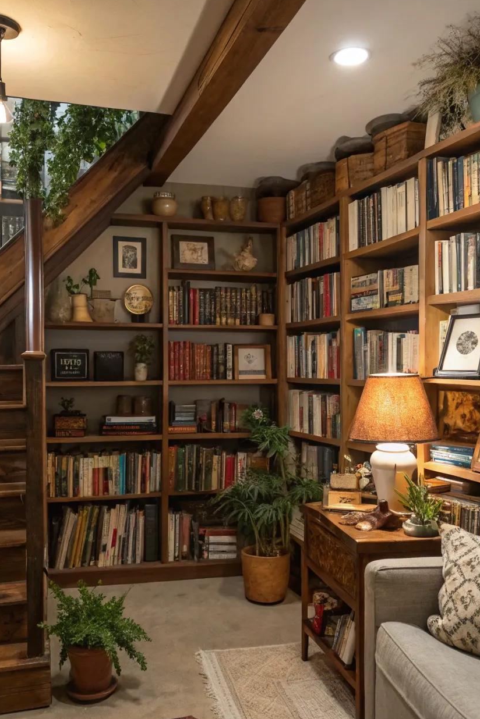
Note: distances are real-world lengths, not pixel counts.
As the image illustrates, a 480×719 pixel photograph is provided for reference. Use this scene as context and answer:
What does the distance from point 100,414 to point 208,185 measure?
1718mm

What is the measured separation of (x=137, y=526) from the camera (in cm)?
390

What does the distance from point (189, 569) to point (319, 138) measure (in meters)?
2.69

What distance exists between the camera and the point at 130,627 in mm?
2458

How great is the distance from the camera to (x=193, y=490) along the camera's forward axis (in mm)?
3998

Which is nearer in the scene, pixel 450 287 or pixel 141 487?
pixel 450 287

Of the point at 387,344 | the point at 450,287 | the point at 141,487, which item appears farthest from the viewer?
the point at 141,487

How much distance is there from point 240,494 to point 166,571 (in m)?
0.79

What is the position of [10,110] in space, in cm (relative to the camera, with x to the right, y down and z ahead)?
(-89, -96, 244)

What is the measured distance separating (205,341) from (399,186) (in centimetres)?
181

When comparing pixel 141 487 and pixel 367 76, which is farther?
pixel 141 487

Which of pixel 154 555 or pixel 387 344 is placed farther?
pixel 154 555

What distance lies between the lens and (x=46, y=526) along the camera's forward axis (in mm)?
3700

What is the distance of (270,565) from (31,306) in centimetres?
189

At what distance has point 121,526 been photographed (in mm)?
3857

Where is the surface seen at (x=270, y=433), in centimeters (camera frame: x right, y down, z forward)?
(18, 46, 380)

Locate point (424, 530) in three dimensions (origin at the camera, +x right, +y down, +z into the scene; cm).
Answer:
(67, 62, 224)

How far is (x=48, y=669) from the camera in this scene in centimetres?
239

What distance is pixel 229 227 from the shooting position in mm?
4185

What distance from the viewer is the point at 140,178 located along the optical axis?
3.64 metres

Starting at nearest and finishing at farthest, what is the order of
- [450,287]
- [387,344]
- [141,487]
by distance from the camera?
[450,287] < [387,344] < [141,487]

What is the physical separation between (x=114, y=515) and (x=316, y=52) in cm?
278

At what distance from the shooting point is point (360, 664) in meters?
2.14
